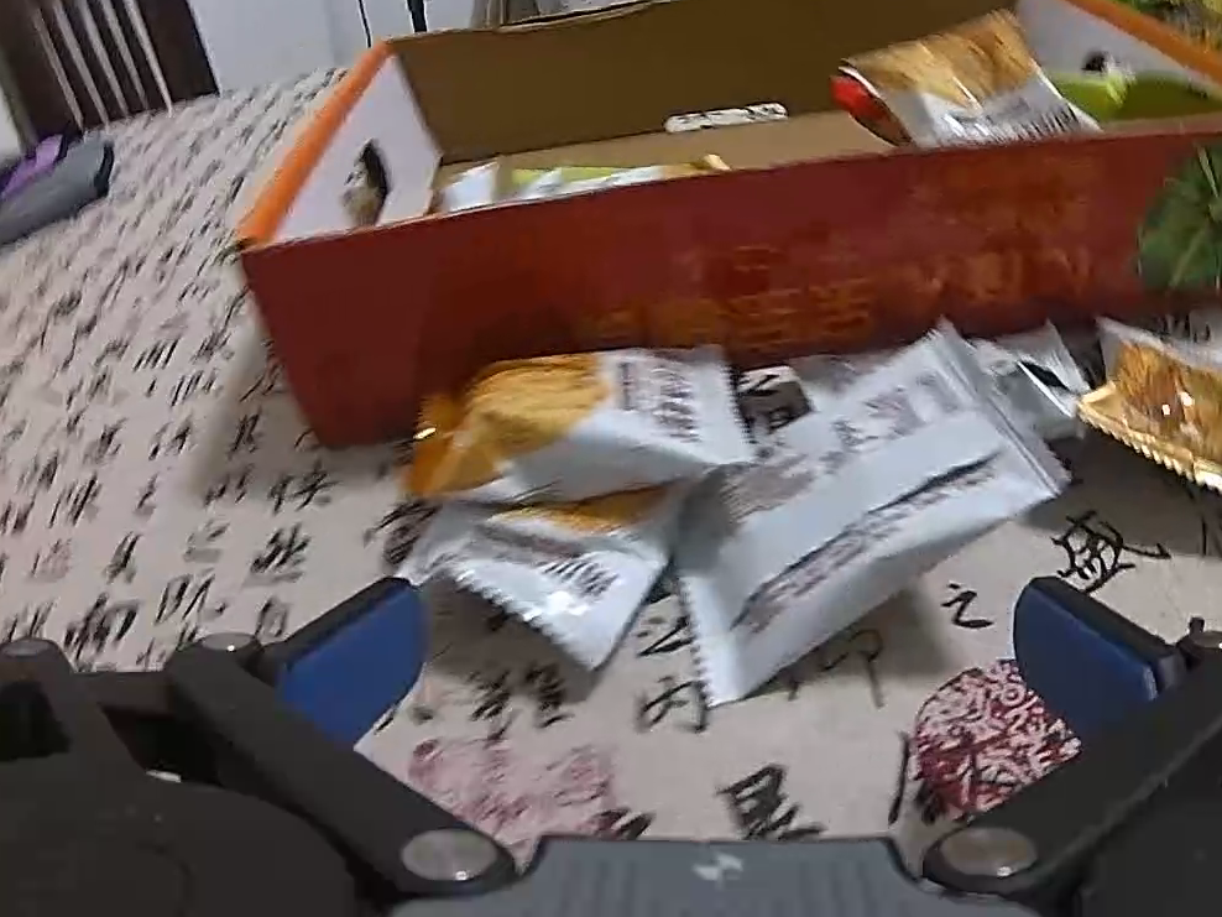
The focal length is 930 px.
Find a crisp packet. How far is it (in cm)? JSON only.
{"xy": [547, 430], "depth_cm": 20.7}
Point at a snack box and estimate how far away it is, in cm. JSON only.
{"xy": [829, 240], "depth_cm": 24.7}
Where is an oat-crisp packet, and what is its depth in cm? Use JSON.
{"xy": [575, 569], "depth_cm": 19.9}
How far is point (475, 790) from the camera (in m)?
0.169
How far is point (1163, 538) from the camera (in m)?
0.208
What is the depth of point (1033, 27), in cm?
42.9
